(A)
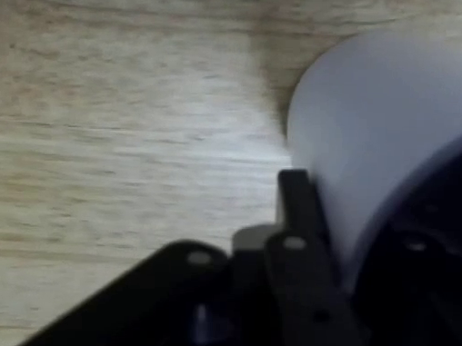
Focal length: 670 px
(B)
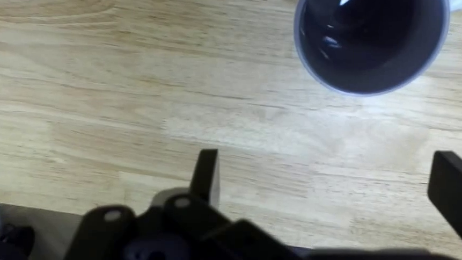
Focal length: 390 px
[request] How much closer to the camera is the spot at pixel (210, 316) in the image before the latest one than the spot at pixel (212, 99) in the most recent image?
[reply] 10.6 in.
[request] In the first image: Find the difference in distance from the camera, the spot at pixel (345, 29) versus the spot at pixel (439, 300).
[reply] 5.2 in.
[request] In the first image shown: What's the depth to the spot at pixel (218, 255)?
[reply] 4.8 in.
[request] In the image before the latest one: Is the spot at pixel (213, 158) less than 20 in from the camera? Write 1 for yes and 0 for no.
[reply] 1
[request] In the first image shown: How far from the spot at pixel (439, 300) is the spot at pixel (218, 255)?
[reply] 1.5 in.
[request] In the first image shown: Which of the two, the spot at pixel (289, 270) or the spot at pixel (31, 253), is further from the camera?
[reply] The spot at pixel (31, 253).
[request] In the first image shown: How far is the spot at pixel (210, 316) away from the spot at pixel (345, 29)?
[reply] 5.8 in.
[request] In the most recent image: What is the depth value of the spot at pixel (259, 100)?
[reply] 15.1 in.
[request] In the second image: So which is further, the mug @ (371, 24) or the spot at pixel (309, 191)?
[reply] The spot at pixel (309, 191).
